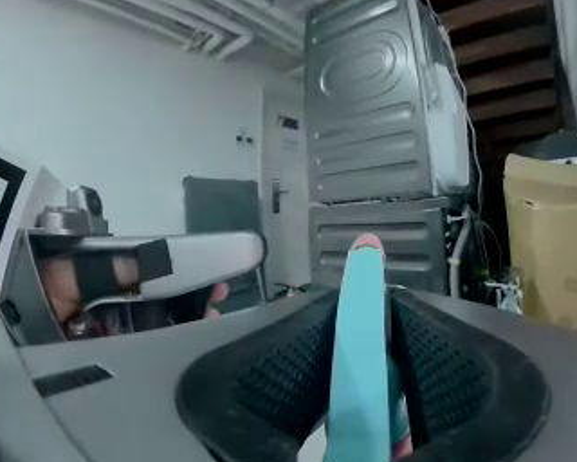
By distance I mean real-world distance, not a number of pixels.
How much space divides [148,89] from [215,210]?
1632 millimetres

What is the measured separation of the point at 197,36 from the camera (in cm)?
298.1

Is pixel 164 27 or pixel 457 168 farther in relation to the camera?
pixel 164 27

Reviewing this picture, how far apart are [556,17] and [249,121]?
4034 mm

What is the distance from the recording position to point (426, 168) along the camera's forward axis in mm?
1138

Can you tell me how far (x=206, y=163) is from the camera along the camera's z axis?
3.470 m

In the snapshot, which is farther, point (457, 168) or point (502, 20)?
point (502, 20)

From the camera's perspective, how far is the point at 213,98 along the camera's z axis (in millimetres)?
3433

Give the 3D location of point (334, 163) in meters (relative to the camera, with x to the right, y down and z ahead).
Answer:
(0.250, -0.376, 1.500)

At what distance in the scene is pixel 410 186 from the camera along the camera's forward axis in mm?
1204

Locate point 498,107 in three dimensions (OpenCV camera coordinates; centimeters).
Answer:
(252.3, -141.7, 239.7)

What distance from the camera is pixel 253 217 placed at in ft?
11.873

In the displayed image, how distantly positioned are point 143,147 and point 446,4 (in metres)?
3.678

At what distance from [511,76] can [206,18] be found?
367.7 cm

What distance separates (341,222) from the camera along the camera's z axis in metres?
1.499

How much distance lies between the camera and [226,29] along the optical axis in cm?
284.3

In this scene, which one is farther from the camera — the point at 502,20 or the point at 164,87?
the point at 164,87

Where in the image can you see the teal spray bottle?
(352, 415)
